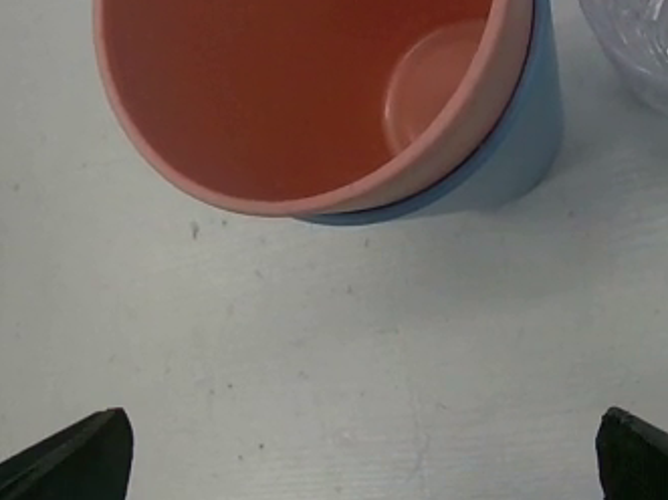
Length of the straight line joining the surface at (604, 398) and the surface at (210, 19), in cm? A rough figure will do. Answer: Around 18cm.
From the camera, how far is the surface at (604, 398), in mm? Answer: Depth: 273mm.
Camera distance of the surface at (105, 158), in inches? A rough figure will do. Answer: Roughly 14in.
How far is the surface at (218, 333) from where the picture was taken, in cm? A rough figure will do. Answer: Depth: 34cm.
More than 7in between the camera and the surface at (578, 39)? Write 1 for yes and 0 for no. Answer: 1
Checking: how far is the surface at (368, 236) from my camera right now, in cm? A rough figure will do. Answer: It's 31cm away.
